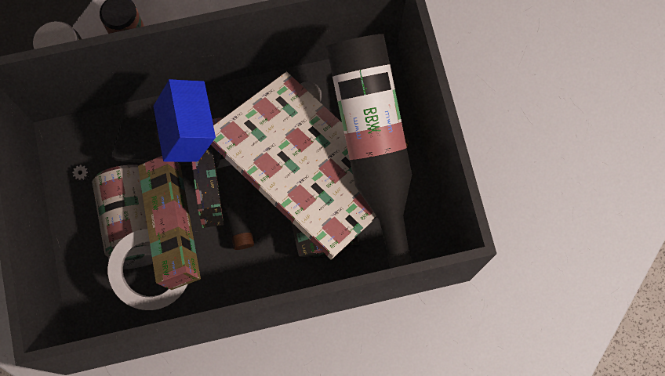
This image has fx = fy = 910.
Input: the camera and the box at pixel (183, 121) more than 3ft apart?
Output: yes
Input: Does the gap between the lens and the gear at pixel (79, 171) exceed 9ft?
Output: no
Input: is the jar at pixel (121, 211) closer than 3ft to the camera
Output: no
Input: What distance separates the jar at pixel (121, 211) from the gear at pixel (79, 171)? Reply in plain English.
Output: Around 0.5ft, point to point.
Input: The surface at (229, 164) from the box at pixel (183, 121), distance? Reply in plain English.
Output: Around 0.6ft, point to point.
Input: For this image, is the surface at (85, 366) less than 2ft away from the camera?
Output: no
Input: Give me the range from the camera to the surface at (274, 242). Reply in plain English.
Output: It's roughly 4.4ft from the lens.
